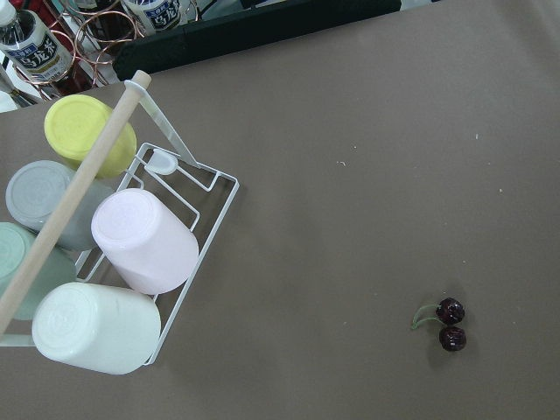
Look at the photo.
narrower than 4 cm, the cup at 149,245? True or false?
false
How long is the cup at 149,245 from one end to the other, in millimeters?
about 99 mm
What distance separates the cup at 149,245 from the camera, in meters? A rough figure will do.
about 0.32 m
